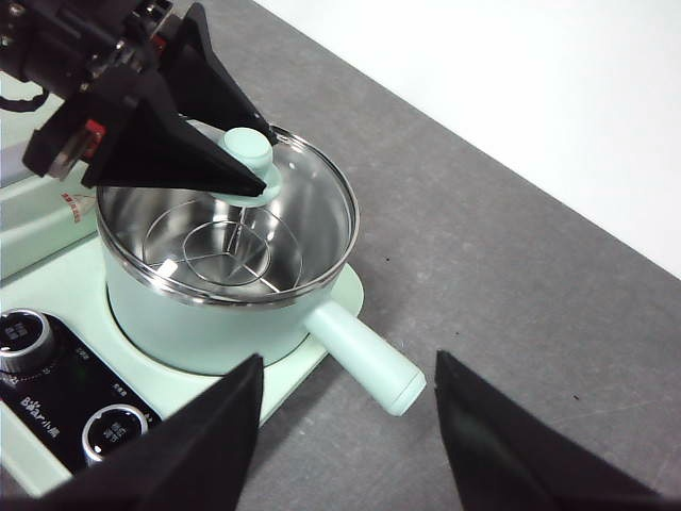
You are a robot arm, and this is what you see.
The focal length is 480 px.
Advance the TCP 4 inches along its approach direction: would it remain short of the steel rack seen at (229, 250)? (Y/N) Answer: Y
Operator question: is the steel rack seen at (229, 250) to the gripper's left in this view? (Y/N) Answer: Y
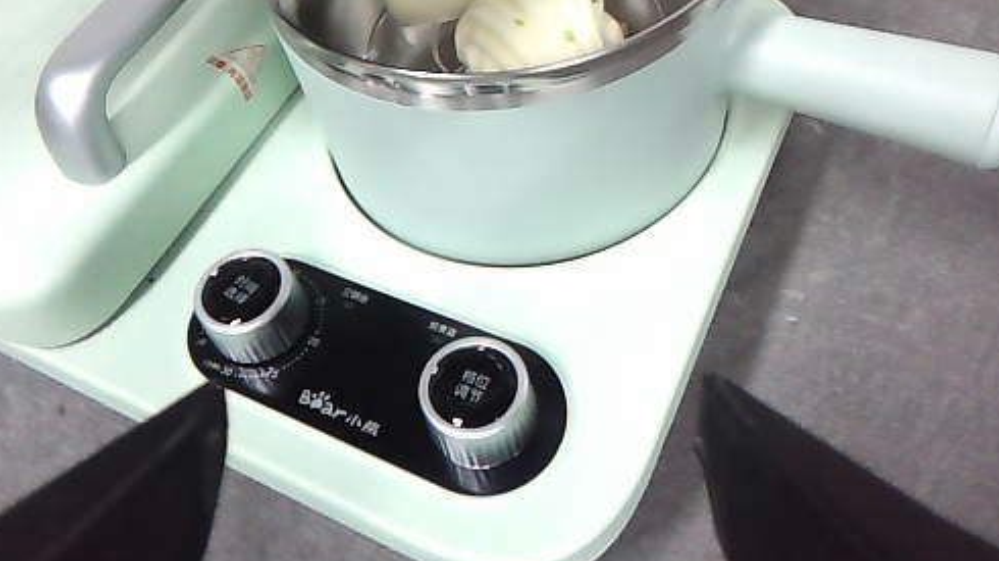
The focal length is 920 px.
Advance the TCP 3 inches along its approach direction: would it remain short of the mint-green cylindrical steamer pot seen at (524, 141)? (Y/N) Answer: Y
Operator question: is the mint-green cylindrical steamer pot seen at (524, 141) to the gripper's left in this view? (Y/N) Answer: N
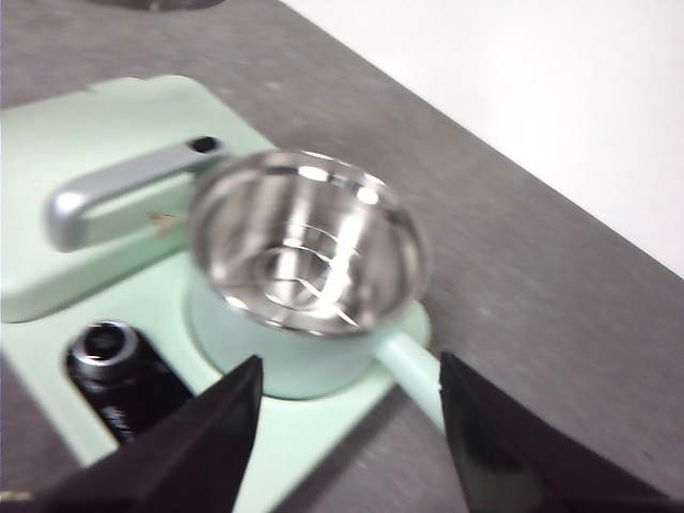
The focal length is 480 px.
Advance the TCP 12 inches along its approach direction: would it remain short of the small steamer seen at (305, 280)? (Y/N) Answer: N
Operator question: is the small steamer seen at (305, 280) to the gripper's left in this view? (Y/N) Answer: Y
